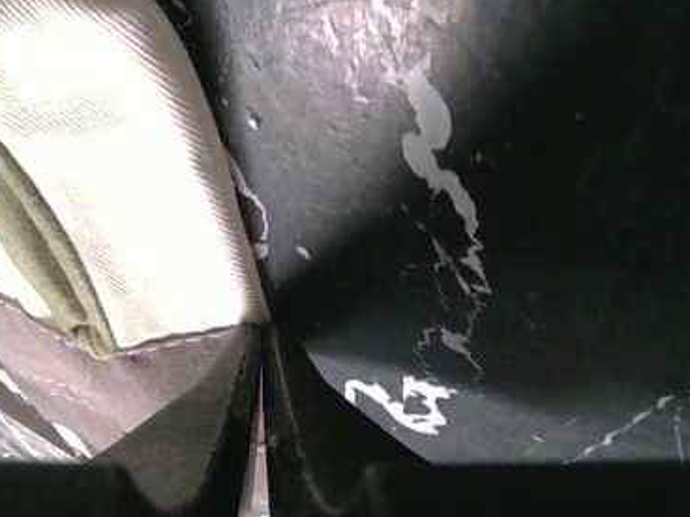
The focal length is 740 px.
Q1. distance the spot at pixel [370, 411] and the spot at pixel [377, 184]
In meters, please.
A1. 0.067 meters

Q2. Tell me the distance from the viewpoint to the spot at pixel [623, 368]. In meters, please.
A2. 0.102 meters

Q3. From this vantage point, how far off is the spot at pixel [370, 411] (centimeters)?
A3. 15.3 centimeters

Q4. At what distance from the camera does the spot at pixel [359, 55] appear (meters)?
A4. 0.086 meters

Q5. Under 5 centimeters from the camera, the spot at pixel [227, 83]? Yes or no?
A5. no

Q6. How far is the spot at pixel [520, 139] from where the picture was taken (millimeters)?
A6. 83 millimeters

